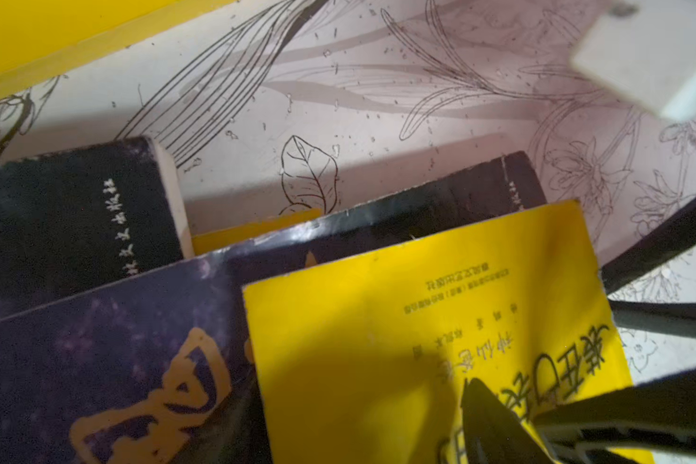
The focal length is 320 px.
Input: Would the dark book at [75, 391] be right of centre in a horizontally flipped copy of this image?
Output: yes
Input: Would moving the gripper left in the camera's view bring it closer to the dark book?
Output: yes
